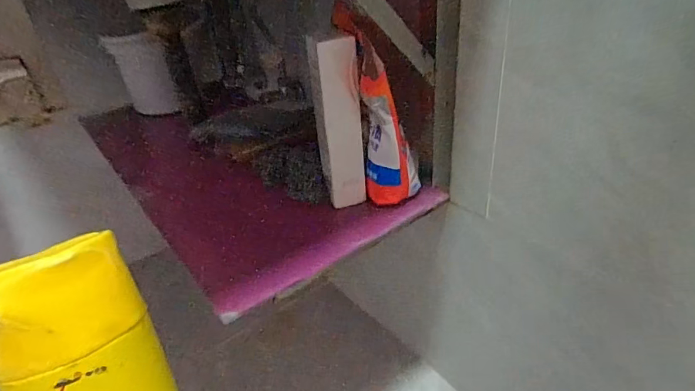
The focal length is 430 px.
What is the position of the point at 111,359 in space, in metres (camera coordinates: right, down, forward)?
(-0.105, 0.073, 0.193)

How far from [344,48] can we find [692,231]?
1.162ft

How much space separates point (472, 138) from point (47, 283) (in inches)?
17.80

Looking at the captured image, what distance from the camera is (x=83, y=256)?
188 mm

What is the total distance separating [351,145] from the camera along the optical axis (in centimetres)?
48.8

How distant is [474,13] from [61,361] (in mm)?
453

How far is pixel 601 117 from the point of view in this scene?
0.395 metres

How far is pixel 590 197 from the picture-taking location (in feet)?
1.406

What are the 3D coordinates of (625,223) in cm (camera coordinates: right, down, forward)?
(26.6, 2.7, 41.0)

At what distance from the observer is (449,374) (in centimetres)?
76.9

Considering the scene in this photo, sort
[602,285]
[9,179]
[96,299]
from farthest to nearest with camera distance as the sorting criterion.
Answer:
1. [9,179]
2. [602,285]
3. [96,299]

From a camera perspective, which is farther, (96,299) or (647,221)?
(647,221)

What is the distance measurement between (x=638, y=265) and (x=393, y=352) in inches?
20.84

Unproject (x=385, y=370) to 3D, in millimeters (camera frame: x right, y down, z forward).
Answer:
(72, 335, 824)

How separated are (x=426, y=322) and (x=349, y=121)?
469 mm

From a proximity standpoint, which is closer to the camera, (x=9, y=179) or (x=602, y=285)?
(x=602, y=285)

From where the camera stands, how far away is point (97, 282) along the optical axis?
0.631ft

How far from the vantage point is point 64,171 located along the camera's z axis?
1.022 metres

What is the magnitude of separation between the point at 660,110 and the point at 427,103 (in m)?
0.216

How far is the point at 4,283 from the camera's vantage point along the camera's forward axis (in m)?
0.172

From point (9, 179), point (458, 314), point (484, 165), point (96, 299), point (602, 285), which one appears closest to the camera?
point (96, 299)

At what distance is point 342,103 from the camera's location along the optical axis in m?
0.460
